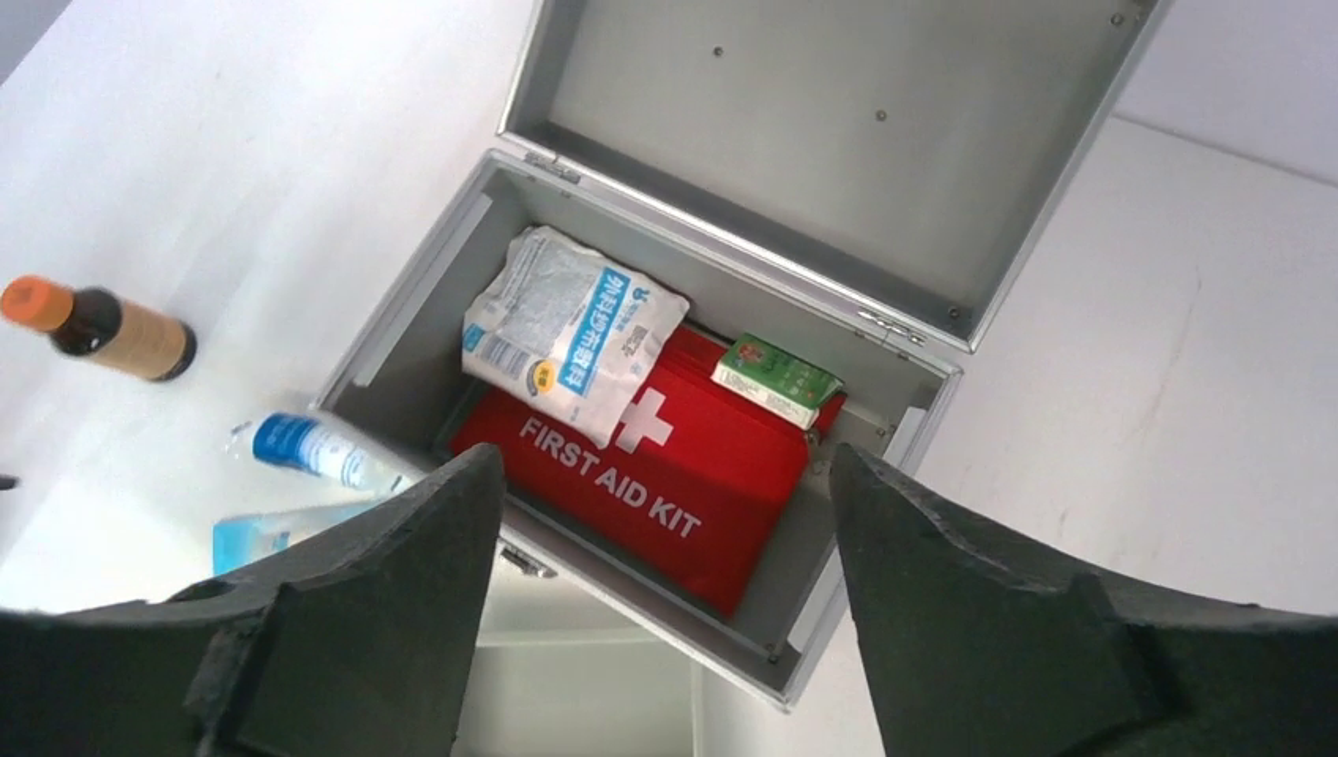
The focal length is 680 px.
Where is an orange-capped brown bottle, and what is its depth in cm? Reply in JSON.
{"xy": [104, 330], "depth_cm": 40.1}
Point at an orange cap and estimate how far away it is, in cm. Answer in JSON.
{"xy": [35, 300], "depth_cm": 37.2}
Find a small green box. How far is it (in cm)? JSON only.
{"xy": [764, 374], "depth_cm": 35.9}
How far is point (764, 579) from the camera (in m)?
0.371
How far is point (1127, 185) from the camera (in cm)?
42.2
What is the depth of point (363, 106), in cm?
50.4
